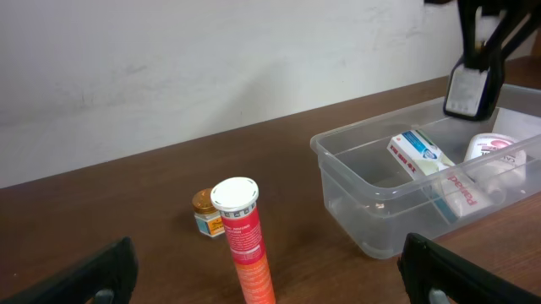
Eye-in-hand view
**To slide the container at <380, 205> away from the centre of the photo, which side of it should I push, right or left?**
left

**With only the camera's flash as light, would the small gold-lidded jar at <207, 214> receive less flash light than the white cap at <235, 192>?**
yes

